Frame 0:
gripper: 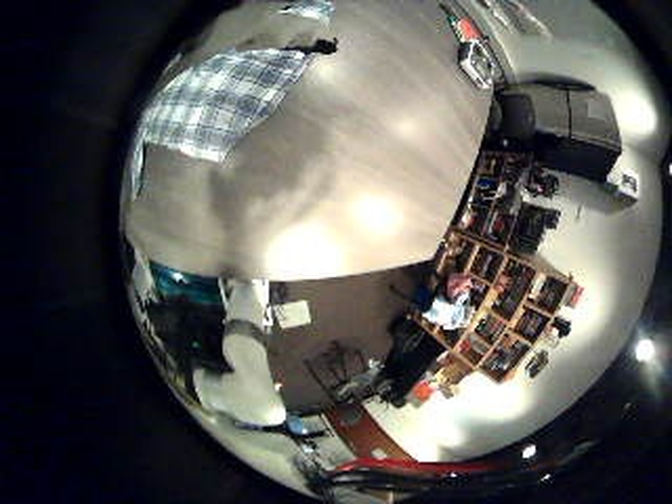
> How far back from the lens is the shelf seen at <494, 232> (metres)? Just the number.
1.81
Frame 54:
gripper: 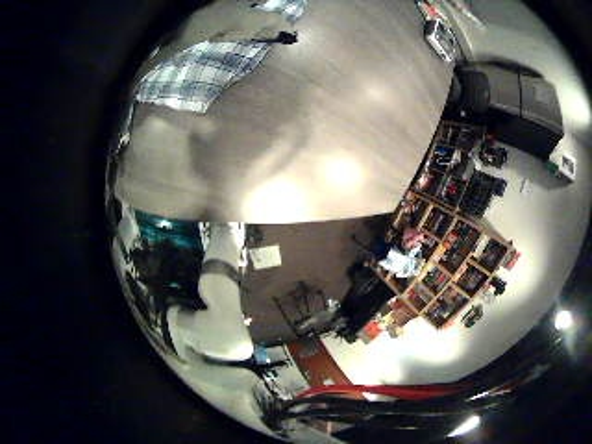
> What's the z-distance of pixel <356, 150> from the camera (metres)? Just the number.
0.34
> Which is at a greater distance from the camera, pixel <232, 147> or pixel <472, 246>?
pixel <472, 246>
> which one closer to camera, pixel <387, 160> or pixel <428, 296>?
pixel <387, 160>
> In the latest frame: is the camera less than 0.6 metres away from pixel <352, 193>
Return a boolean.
true
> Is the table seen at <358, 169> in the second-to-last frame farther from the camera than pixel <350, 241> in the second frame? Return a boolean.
false
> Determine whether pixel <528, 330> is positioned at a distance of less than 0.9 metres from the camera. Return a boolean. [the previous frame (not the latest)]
false
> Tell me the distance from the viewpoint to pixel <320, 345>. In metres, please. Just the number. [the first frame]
1.28
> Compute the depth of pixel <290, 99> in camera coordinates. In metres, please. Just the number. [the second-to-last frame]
0.18
